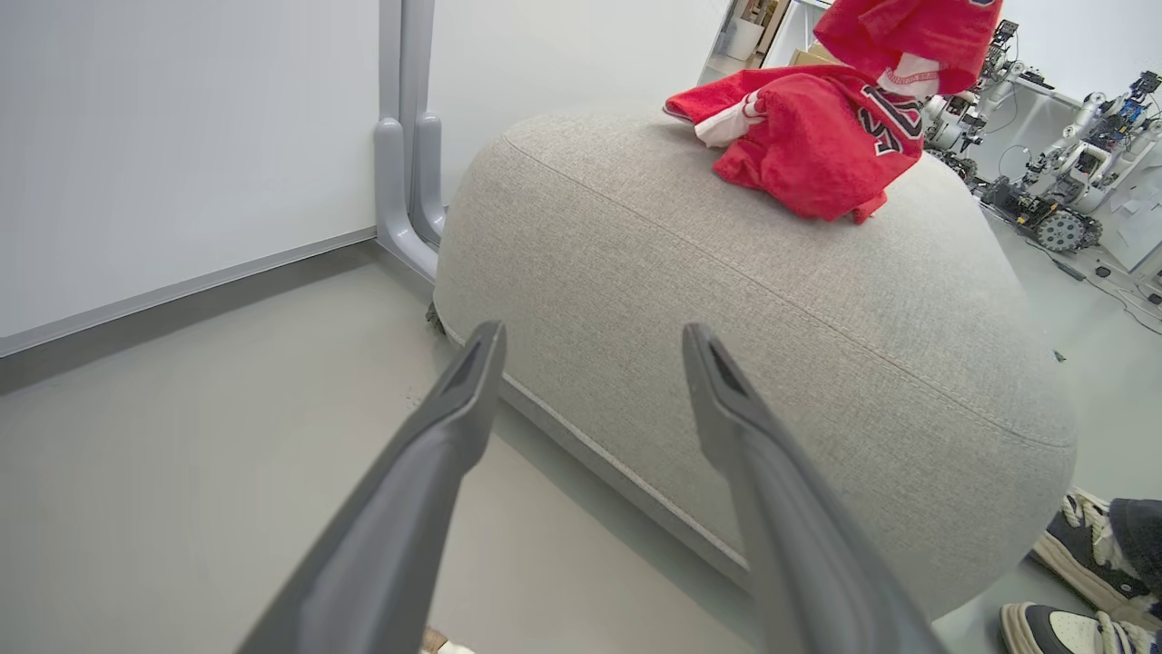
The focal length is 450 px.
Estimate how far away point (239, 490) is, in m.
0.41
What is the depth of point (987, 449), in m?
0.27
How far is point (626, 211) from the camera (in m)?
0.35
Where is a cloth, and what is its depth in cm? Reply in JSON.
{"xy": [821, 134], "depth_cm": 31.6}
